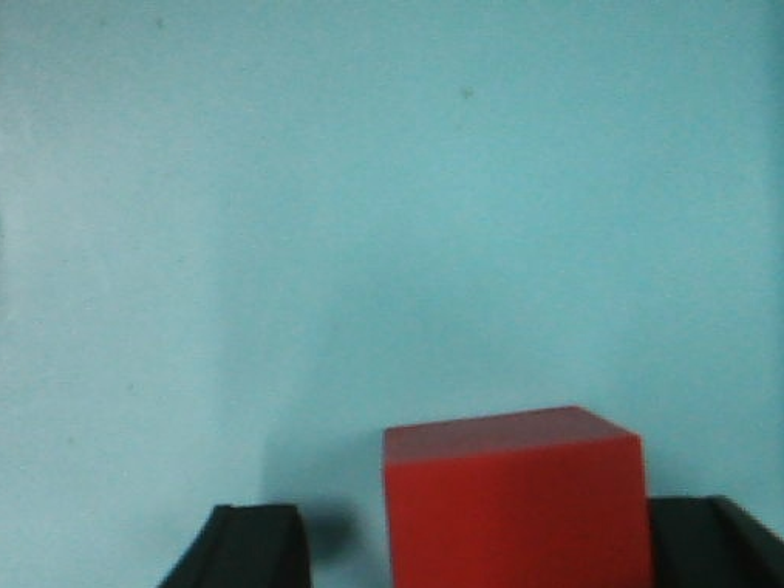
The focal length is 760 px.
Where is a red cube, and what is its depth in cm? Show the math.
Pixel: (518, 511)
Edge pixels: (393, 573), (649, 553)
Apparent size = √((649 − 393)² + (573 − 553)²) = 257 px
Physical size ≈ 3.5 cm
Depth = focal length × physical size ÷ apparent size = 760 × 3.5 ÷ 257 = 10.4 cm
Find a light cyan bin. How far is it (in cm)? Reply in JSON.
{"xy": [291, 228], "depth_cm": 13.6}
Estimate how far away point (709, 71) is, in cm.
14.5
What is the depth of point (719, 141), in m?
0.15
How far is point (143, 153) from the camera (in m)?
0.13
